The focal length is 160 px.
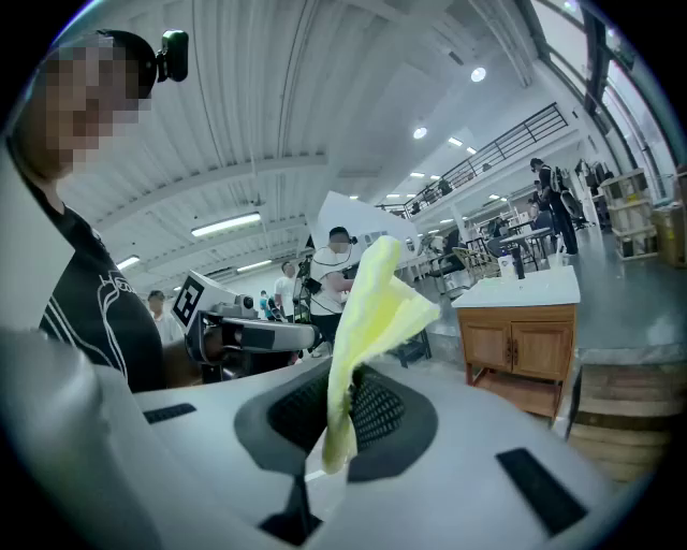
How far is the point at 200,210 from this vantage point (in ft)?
6.721

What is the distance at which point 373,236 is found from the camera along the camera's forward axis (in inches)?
180.15

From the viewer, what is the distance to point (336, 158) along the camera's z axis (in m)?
2.024

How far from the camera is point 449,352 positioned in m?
1.317

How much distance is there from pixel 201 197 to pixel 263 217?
1.419 metres

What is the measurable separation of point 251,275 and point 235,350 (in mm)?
5142

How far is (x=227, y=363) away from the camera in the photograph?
0.496 ft

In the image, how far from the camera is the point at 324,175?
2.362 m

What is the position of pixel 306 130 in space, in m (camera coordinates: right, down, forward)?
(-0.440, -1.759, 1.529)

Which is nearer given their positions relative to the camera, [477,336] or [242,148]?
[477,336]

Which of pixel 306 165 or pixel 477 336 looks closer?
pixel 477 336

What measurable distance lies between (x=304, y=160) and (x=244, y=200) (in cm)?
127.0

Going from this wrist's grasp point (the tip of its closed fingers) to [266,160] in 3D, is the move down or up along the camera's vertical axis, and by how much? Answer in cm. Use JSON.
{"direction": "up", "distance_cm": 158.5}

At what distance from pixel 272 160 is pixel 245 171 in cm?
38.3

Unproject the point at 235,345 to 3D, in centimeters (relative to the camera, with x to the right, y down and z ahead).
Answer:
(-11.4, 7.3, 14.6)

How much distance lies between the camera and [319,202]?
3.111 m

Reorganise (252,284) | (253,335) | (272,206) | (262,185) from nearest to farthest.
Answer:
(253,335)
(262,185)
(272,206)
(252,284)

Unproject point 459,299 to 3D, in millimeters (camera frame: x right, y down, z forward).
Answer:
(650, 124, 783)

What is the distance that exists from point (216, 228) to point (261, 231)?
124.3 cm

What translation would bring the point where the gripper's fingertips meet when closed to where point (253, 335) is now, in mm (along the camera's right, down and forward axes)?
(-82, 6, 38)

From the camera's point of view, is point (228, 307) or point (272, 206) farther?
point (272, 206)

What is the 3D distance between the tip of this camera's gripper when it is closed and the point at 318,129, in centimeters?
238.0

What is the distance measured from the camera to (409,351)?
4.804ft

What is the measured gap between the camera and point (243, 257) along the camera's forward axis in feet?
14.309

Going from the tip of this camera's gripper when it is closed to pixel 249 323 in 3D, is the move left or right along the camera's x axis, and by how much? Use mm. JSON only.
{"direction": "left", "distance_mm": 86}

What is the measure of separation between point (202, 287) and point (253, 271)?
5115 mm

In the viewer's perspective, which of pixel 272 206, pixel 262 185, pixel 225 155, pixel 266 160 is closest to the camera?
pixel 225 155
